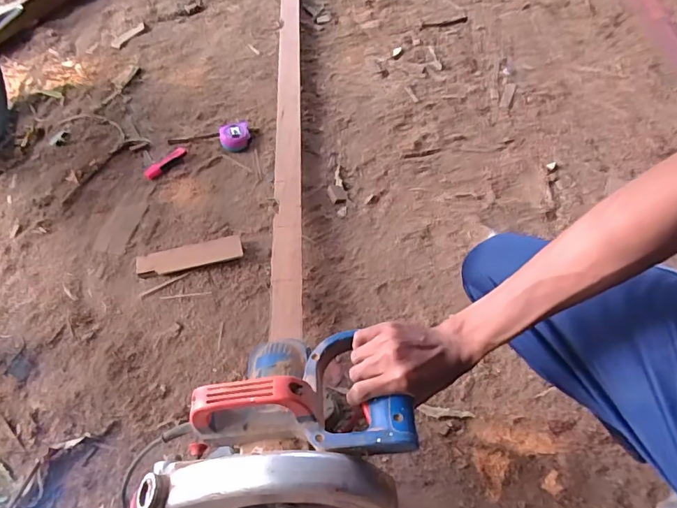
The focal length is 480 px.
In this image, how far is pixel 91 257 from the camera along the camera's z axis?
893 millimetres

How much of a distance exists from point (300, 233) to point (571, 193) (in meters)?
0.531

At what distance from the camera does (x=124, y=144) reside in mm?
1072

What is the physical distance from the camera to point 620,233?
44.1 centimetres

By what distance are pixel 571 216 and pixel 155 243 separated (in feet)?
2.609

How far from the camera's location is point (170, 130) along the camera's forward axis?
1.117 metres

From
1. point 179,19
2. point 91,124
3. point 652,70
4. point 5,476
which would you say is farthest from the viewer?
point 179,19

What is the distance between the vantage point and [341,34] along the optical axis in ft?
4.472

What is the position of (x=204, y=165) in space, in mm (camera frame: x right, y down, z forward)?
(-298, -192, 1037)

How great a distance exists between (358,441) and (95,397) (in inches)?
19.19

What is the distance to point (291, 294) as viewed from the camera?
0.816 m

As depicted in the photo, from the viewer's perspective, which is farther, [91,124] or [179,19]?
[179,19]

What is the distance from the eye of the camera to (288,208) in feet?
3.058

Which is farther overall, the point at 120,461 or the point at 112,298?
the point at 112,298

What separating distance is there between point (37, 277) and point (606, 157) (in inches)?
46.09

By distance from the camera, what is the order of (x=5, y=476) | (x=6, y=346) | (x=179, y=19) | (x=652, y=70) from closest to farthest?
1. (x=5, y=476)
2. (x=6, y=346)
3. (x=652, y=70)
4. (x=179, y=19)

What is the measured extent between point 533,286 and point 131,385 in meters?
0.611

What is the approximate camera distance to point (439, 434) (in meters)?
0.703

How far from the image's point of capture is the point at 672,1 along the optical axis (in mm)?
1357

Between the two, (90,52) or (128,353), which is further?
(90,52)

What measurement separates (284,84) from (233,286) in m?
0.576

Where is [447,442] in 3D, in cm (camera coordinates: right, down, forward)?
(15.4, 27.4, 69.5)

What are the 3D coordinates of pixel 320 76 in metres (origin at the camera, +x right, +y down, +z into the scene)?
(-0.053, -0.444, 1.247)
